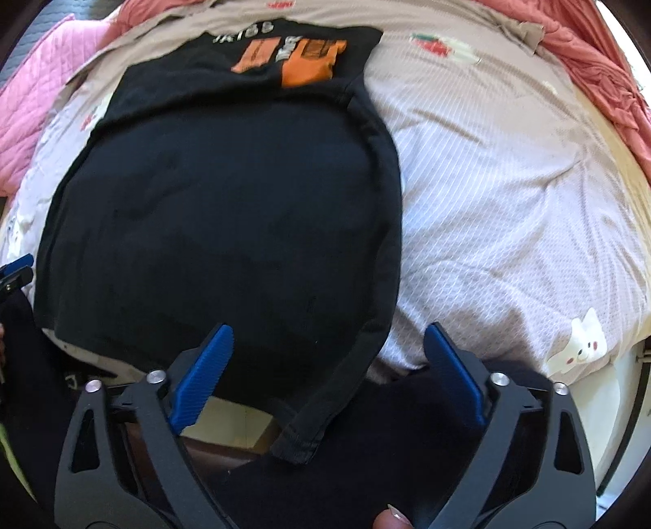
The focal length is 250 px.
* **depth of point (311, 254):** 14.7 cm.
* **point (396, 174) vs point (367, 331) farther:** Point (396, 174).
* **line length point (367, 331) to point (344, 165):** 10.9 cm.
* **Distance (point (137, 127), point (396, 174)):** 27.6 cm.
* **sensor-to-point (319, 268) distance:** 14.5 cm.
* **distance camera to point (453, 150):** 17.1 cm.
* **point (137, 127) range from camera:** 19.2 cm.
